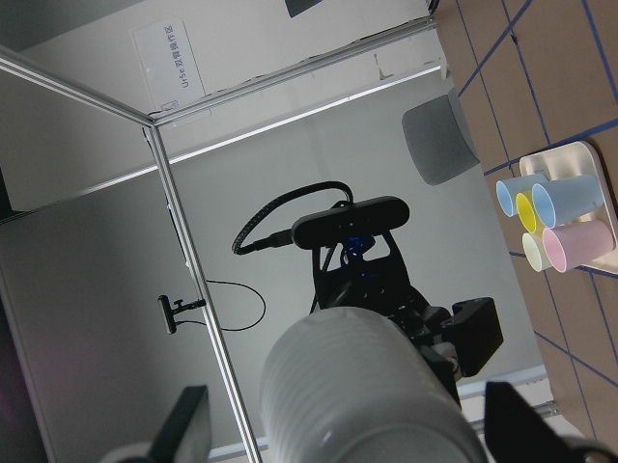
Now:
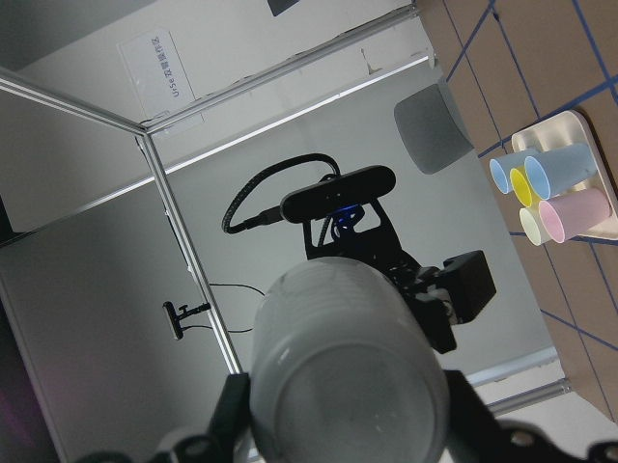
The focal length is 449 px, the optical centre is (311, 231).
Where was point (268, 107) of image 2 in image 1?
[277, 105]
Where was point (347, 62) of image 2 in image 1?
[359, 66]
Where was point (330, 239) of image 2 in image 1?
[338, 265]
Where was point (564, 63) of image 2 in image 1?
[580, 94]
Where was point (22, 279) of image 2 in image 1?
[18, 258]
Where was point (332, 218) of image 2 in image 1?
[342, 245]
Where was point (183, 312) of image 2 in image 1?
[178, 306]
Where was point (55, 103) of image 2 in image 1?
[65, 91]
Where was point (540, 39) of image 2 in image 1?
[557, 67]
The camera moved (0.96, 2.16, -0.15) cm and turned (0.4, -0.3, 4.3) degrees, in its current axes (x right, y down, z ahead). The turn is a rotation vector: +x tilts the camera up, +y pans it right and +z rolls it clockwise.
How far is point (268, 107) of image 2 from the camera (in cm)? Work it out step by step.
In image 1: (277, 105)
Lens distortion: small
Corrected for the turn = (277, 105) rotated by (-0.4, 0.3, -4.3) degrees = (270, 111)
Disparity in y = 111 - 107 = 4 px, too small to triangulate
Depth ≈ 266.6 cm
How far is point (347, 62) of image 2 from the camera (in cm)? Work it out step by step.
In image 1: (359, 66)
Lens distortion: small
Corrected for the turn = (359, 66) rotated by (-0.4, 0.3, -4.3) degrees = (349, 66)
Disparity in y = 66 - 62 = 4 px, too small to triangulate
Depth ≈ 259.3 cm
